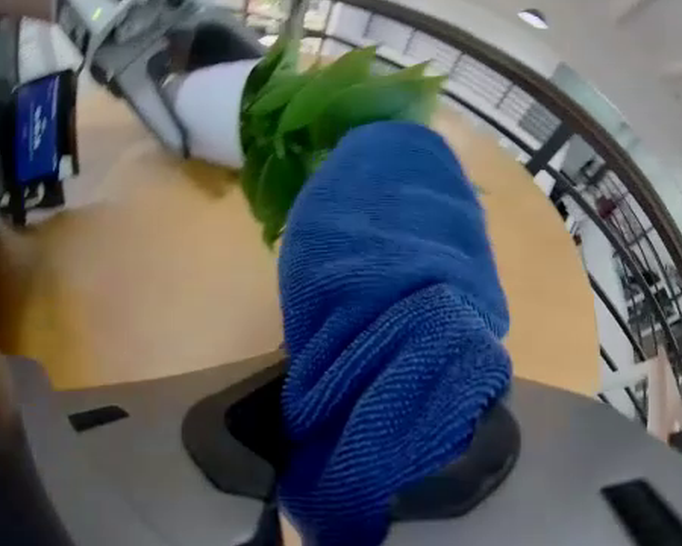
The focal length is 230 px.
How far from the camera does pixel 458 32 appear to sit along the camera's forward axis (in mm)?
450

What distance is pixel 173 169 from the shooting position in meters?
0.197

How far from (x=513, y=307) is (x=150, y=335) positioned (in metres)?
0.342

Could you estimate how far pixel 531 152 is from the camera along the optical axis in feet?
1.939

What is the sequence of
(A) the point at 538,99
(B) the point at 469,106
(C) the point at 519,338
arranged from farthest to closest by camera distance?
(B) the point at 469,106
(A) the point at 538,99
(C) the point at 519,338

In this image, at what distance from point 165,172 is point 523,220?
53.8 centimetres

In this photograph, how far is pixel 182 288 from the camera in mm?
156

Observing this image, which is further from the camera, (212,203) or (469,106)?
(469,106)

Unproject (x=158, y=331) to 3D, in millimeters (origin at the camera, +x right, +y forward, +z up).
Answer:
(-128, 139, -45)

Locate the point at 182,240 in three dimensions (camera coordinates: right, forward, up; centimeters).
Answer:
(-13.3, 17.1, 2.3)

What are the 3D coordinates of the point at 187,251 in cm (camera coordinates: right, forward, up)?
(-12.6, 16.9, 1.4)

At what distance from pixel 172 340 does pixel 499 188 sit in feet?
1.754

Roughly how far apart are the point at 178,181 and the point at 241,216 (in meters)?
0.082

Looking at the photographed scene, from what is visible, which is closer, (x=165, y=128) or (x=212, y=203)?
(x=165, y=128)

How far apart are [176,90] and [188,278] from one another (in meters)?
0.154

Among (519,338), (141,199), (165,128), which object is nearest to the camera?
(165,128)

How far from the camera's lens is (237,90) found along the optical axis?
124 millimetres

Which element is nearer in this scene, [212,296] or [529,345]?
[212,296]

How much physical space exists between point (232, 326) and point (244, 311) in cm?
1.4

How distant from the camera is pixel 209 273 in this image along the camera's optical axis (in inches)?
6.61

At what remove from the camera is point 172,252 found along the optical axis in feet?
0.539

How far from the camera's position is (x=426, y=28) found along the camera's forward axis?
1.612 ft

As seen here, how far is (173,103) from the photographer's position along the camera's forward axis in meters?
0.132
